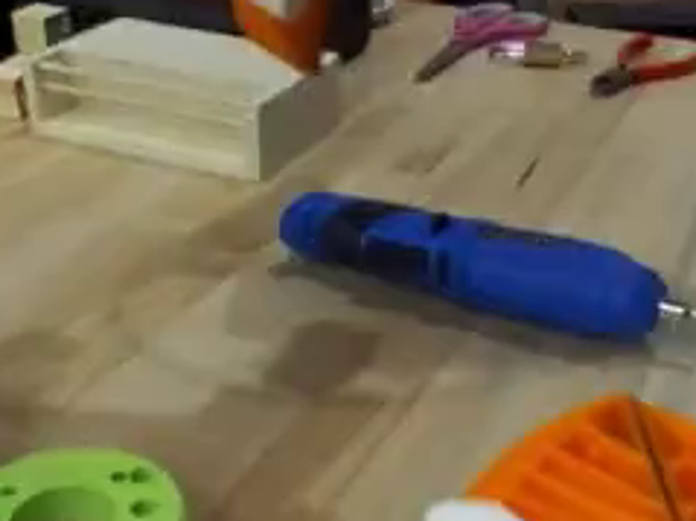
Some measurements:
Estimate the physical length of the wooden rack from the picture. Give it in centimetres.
about 21.6 cm

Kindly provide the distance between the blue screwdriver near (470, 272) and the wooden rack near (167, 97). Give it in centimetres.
about 28.4 cm

